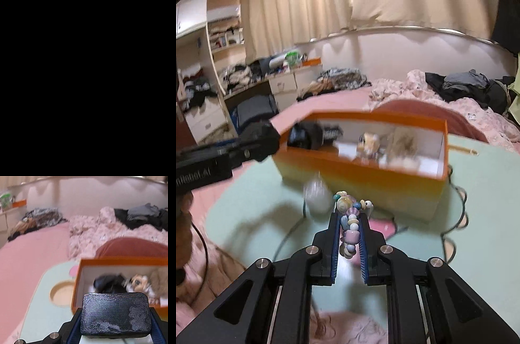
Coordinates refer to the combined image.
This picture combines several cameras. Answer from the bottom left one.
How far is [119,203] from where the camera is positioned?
1.278m

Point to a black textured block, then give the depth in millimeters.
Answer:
(116, 315), 89 millimeters

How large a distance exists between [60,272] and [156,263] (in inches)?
9.52

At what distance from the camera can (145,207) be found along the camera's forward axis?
3.558ft

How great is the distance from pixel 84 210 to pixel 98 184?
13.29 inches

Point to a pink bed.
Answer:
[2, 271]

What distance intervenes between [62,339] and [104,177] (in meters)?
1.459

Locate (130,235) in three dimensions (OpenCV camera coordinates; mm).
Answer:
(258, -146, 676)

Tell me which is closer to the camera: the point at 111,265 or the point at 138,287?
the point at 138,287

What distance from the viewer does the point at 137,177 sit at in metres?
1.072

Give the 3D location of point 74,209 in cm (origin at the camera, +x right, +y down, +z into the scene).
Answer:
(-12.6, -57.6, 137.8)

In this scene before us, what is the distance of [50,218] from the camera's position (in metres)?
1.344

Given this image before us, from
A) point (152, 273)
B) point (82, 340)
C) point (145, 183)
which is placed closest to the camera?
point (82, 340)

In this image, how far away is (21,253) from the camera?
2.797ft

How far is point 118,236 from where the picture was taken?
2.376ft

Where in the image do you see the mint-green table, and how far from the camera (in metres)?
(43,323), 0.212 metres

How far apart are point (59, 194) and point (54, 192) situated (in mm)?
63

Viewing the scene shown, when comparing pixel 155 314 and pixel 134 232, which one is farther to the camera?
pixel 134 232

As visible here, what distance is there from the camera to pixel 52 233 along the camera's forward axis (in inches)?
45.90

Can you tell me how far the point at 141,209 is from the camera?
1060 millimetres
